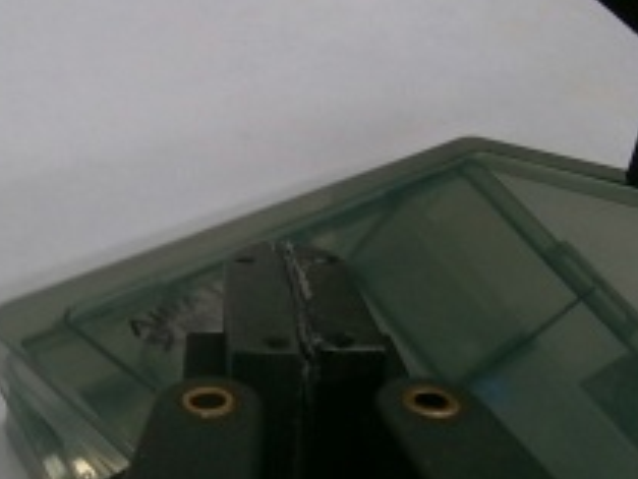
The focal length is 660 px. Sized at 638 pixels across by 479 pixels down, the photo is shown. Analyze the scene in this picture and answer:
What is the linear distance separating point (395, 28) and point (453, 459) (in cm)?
38.0

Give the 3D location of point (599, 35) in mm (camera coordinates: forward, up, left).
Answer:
(536, 148, -201)

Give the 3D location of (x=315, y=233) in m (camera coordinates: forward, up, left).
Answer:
(0.223, 0.002, 0.002)

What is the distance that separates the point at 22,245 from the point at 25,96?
0.242 feet

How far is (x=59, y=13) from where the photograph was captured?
11.36 inches

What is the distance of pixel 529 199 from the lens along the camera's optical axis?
0.906ft

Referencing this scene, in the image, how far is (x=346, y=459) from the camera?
8.0cm

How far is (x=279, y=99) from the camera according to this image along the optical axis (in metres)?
0.321

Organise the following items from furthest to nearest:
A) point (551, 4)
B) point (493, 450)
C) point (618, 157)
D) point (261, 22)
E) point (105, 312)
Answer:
point (551, 4) → point (618, 157) → point (261, 22) → point (105, 312) → point (493, 450)

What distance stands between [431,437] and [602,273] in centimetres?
21.7

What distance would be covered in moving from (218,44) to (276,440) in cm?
28.1

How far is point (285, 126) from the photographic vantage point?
12.19 inches

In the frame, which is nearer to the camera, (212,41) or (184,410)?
(184,410)

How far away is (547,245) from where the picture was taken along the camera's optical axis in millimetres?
270

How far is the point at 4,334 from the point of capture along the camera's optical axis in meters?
0.145

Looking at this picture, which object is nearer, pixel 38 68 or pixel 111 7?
pixel 38 68

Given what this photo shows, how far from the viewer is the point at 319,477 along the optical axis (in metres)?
0.081

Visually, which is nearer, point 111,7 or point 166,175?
point 166,175

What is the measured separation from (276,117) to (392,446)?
0.837 ft

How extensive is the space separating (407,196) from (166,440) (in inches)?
7.71

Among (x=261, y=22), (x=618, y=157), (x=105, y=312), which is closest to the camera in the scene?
(x=105, y=312)

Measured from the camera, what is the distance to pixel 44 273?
0.203 meters

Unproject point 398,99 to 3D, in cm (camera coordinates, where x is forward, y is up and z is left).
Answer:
(36.6, 7.3, -4.0)
